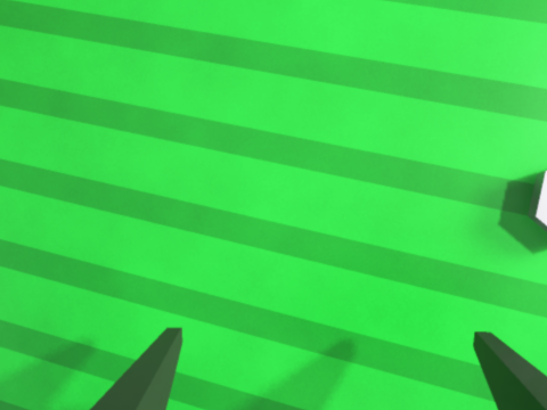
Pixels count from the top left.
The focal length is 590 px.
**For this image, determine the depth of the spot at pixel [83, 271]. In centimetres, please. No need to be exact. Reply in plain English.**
Looks like 24 centimeters.

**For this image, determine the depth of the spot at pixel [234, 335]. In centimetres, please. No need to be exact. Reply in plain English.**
Looks like 23 centimeters.

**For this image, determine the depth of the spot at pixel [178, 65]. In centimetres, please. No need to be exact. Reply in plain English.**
Looks like 23 centimeters.

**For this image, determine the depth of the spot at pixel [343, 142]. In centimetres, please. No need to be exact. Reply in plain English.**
Looks like 22 centimeters.

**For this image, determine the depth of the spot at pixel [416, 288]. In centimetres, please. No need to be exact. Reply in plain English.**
Looks like 21 centimeters.

